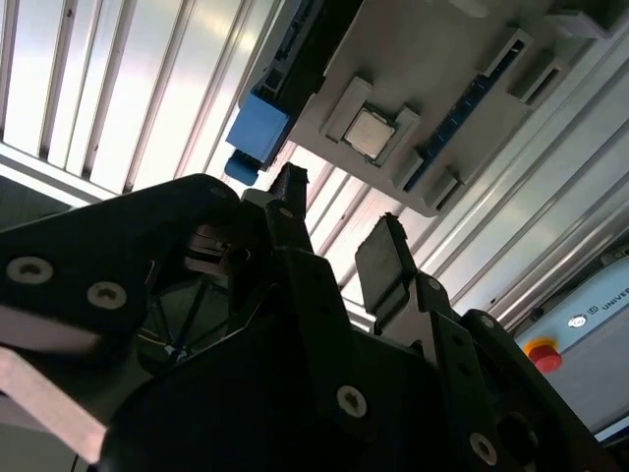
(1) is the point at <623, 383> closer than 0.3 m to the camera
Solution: No
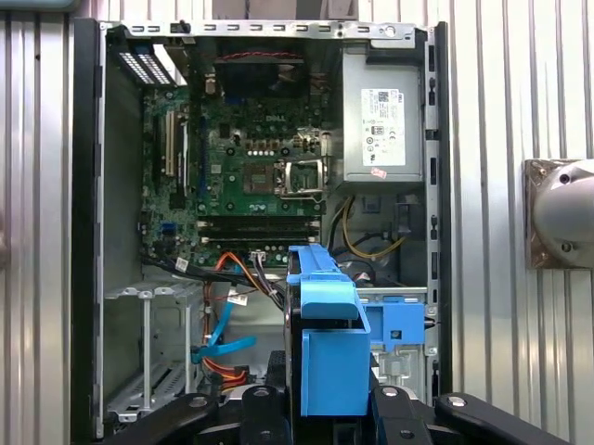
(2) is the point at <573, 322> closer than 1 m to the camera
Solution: Yes
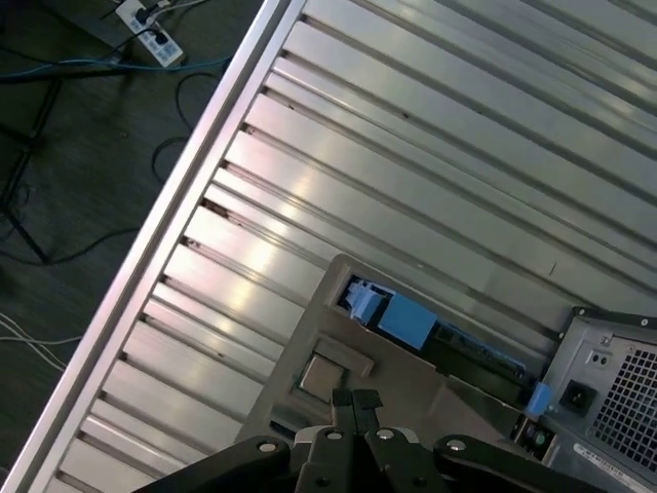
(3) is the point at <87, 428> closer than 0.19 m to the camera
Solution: No
